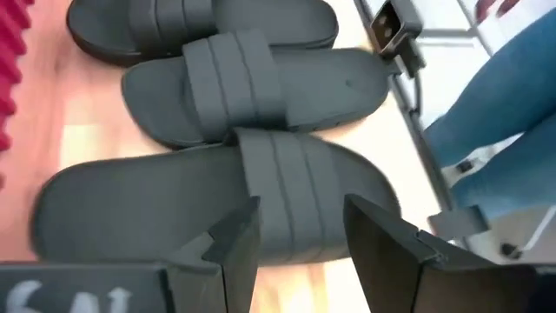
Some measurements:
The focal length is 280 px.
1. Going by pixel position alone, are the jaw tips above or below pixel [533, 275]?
Above.
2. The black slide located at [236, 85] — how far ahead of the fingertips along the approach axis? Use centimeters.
12.9 centimeters.
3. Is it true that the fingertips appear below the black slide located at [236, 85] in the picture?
Yes.
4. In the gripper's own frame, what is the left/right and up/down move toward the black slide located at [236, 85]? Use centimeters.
Left by 4.4 centimeters; up by 3.4 centimeters.
